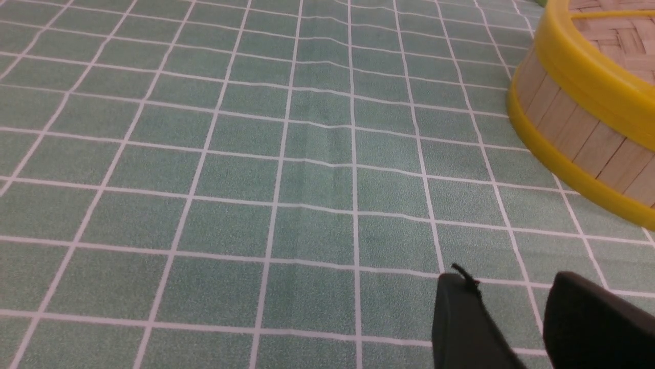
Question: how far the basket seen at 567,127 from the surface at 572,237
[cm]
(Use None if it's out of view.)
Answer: 7.2 cm

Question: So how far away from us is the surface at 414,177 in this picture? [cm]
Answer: 30.5 cm

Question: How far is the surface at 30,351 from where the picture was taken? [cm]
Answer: 19.1 cm

